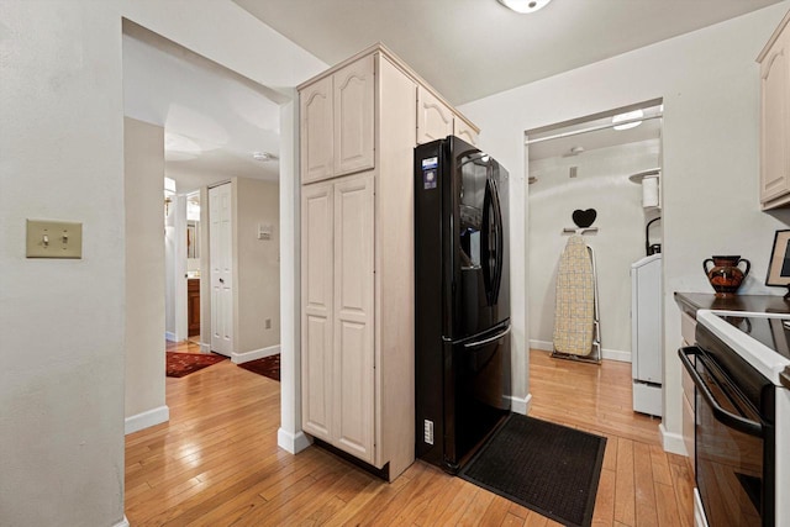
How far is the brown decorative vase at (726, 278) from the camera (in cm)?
183.0
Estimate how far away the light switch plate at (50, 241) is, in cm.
125.6
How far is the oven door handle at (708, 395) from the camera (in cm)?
81.7
